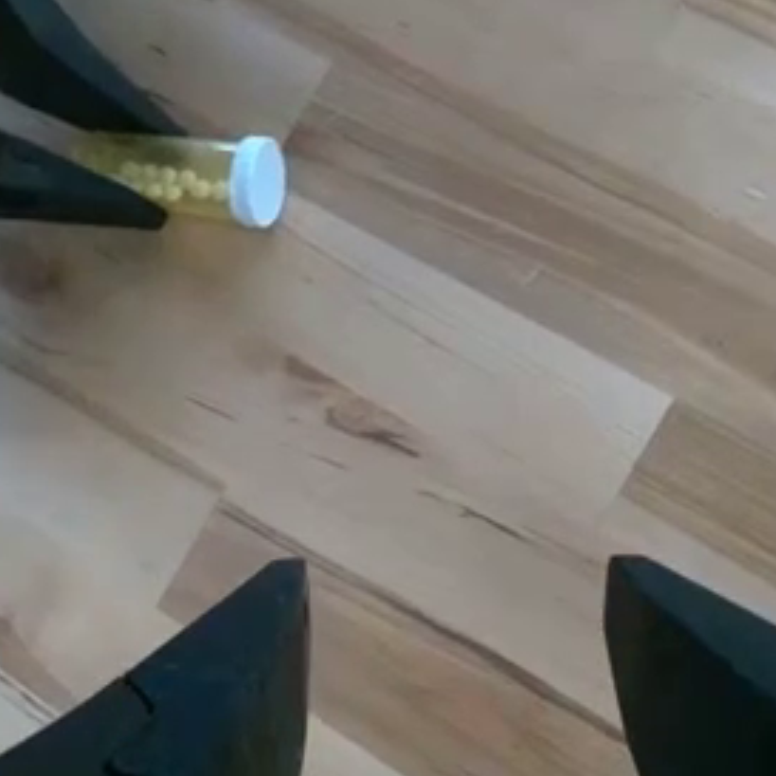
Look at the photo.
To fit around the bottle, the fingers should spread 23 mm.
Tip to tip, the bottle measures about 52 mm.
